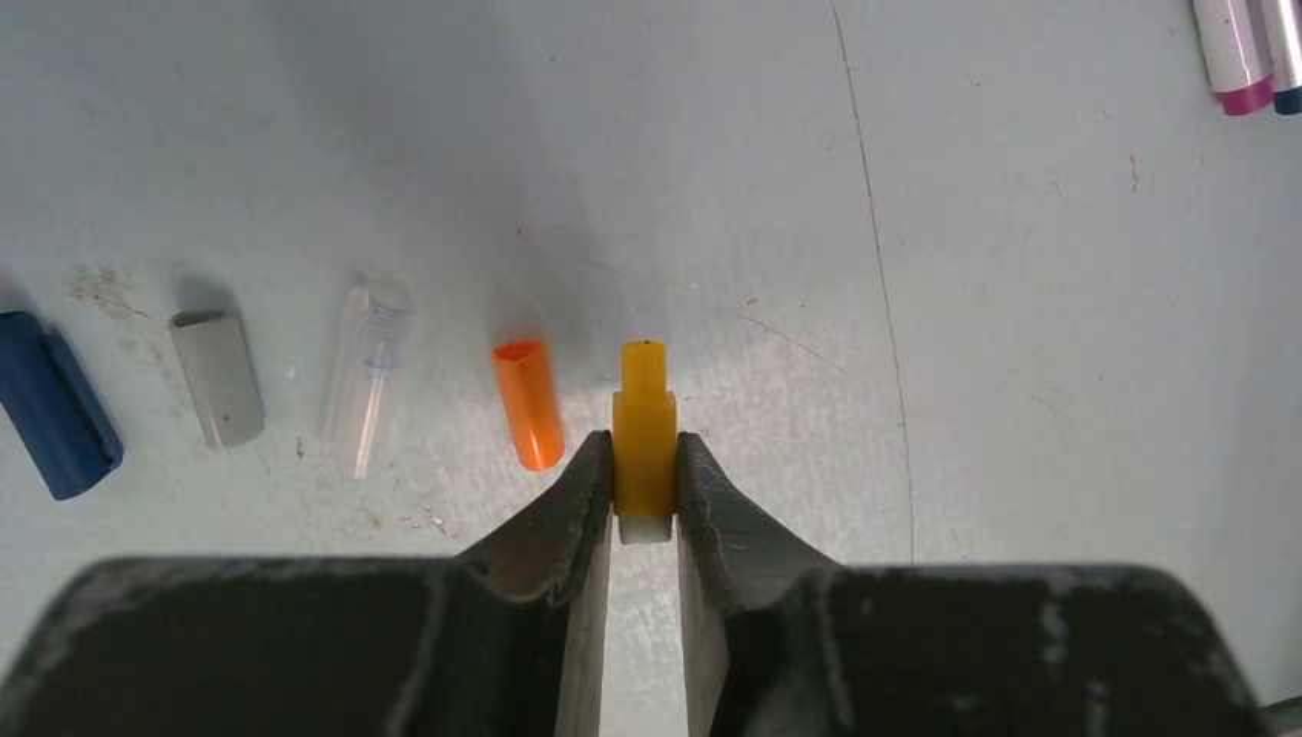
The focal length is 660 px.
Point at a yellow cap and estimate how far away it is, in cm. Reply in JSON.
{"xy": [645, 429], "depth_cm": 13.1}
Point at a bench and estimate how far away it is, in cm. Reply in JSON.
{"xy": [998, 306], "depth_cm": 17.2}
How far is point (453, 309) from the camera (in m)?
0.15
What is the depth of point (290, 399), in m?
0.16
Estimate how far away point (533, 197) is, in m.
0.14
